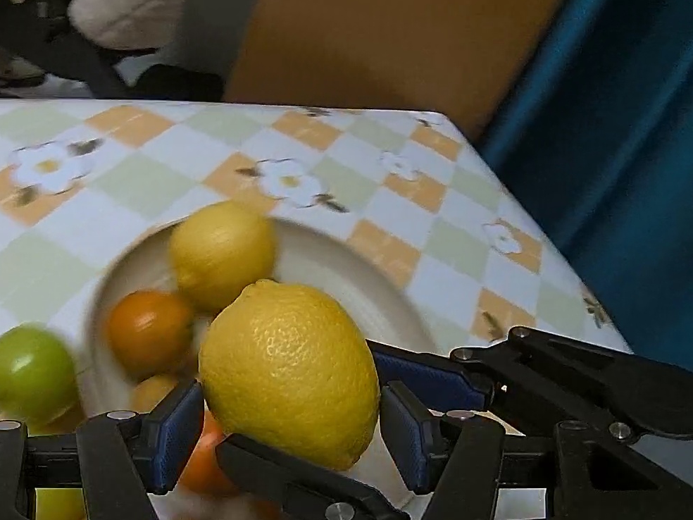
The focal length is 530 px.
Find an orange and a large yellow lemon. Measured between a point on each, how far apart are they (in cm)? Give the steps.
Orange: pixel (151, 323), depth ≈ 23.2 cm
Large yellow lemon: pixel (221, 250), depth ≈ 26.5 cm
Difference in the image plane ≈ 4.4 cm
Depth difference = 26.5 − 23.2 = 3.3 cm
Straight-line distance = √(difference in the image plane² + depth difference²) = √(4.4² + 3.3²) = 5.5 cm
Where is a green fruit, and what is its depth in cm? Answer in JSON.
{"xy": [29, 368], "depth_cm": 19.9}
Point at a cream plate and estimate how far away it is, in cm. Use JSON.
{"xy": [310, 256], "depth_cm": 33.2}
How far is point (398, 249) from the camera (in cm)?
39.6
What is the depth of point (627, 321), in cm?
50.9
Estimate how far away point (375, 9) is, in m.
0.535
